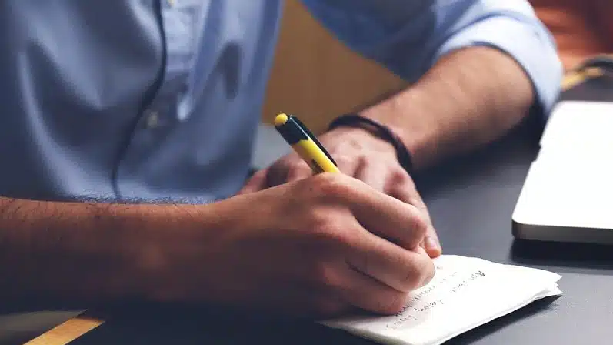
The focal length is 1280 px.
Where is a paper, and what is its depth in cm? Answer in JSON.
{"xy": [455, 303], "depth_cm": 68.8}
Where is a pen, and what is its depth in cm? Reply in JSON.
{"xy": [305, 144], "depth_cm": 71.8}
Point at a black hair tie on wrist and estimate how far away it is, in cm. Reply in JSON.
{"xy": [378, 133], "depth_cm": 90.9}
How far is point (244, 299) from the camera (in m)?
0.686
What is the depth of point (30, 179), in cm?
90.6
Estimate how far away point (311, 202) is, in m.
0.680
